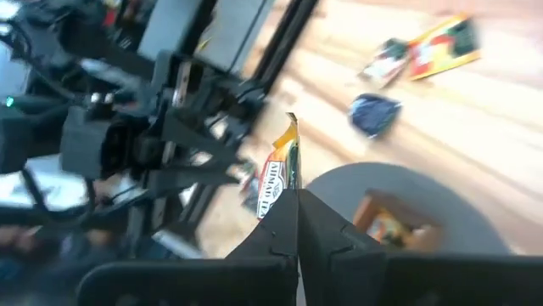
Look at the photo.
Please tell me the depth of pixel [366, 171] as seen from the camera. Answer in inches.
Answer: 15.9 inches, roughly.
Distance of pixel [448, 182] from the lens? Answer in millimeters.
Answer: 324 millimeters or so.
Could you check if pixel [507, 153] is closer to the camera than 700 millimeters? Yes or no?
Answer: Yes
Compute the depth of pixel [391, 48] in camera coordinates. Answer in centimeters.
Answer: Close to 42.1 centimeters.
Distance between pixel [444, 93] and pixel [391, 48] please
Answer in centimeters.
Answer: Around 11.6 centimeters.
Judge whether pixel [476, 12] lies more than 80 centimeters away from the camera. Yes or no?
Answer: No
